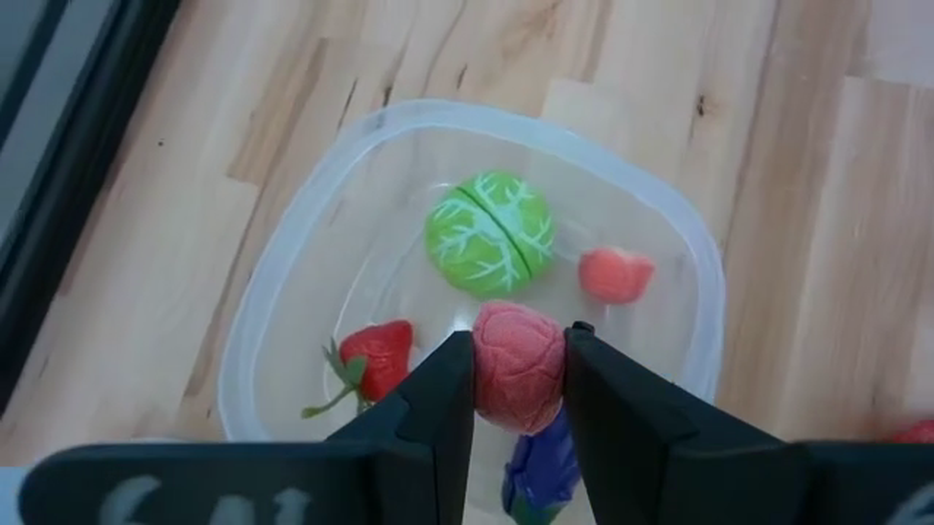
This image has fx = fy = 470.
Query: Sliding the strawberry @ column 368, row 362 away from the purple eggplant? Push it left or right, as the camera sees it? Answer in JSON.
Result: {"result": "left"}
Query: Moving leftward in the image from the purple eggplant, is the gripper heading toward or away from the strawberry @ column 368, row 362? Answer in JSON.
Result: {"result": "toward"}
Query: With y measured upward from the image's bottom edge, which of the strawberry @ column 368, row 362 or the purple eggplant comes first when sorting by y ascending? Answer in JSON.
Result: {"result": "the purple eggplant"}
